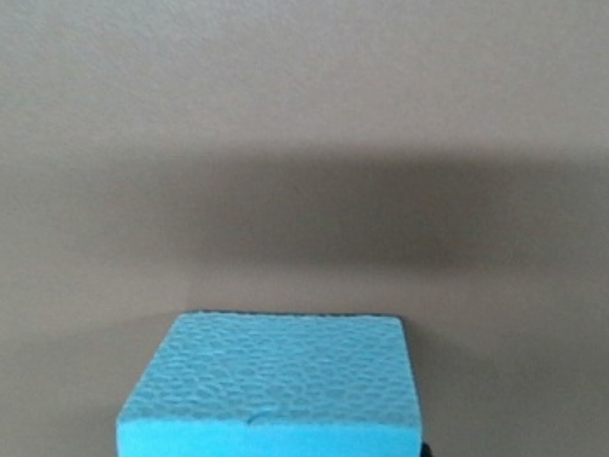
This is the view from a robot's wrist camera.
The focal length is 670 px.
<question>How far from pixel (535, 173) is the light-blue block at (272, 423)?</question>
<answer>3.7 inches</answer>
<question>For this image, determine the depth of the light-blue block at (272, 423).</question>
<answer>5.1 inches</answer>
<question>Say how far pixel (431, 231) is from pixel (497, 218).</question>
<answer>0.7 inches</answer>
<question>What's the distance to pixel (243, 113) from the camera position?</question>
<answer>6.7 inches</answer>
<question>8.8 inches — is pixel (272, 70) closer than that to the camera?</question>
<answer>yes</answer>
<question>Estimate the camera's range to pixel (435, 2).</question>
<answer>6.4 inches</answer>
